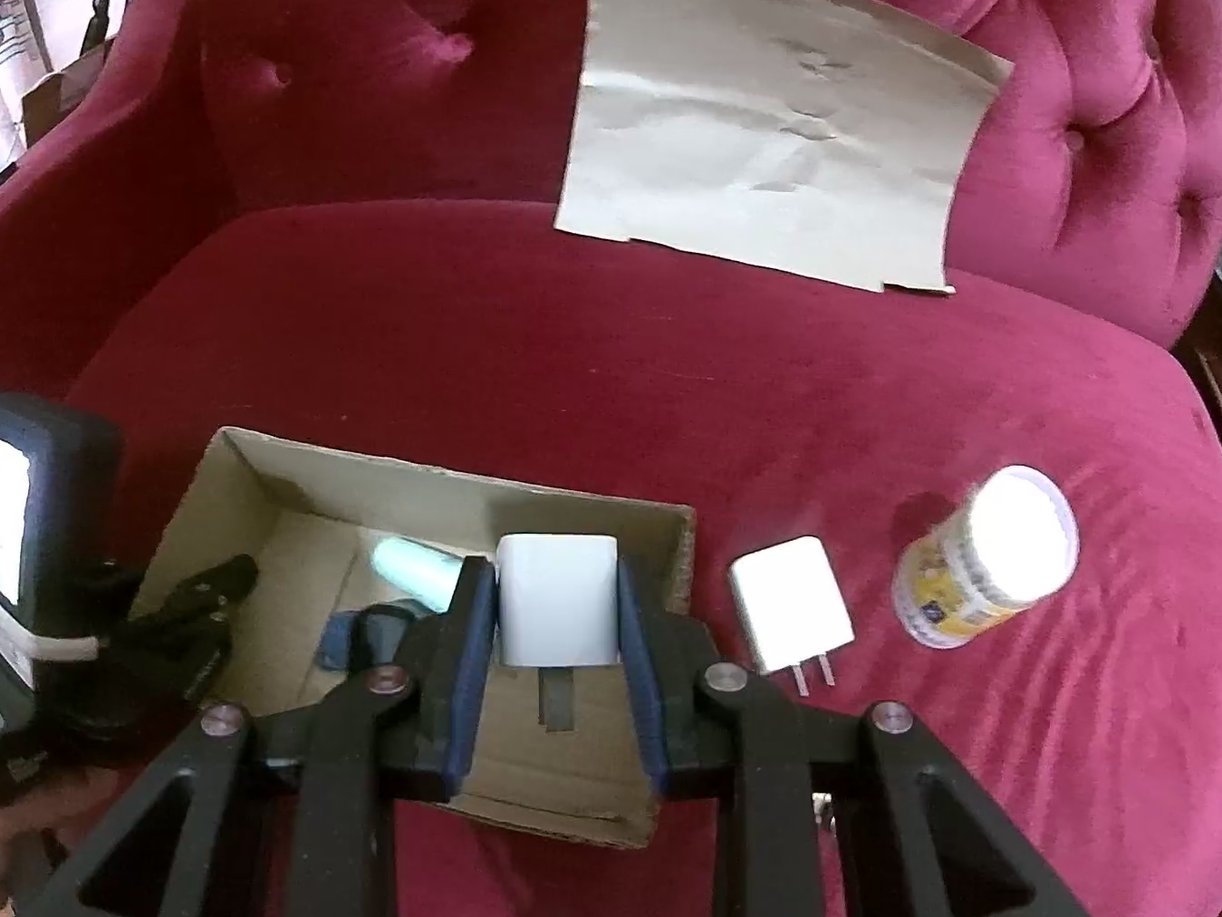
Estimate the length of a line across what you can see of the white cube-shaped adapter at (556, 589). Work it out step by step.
Physical size ~ 2.8 cm
Opposite edges: (556, 534), (558, 666)
Apparent size = sqrt((558 - 556)**2 + (666 - 534)**2) = 132 px
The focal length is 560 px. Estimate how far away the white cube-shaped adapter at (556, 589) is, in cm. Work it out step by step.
Distance = focal length * physical size / apparent size = 560 * 2.8 / 132 = 11.9 cm
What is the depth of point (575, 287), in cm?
35.3
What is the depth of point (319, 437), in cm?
29.6
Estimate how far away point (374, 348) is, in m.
0.334
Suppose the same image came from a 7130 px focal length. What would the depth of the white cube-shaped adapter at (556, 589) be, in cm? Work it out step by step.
Distance = focal length * physical size / apparent size = 7130 * 2.8 / 132 = 151.2 cm
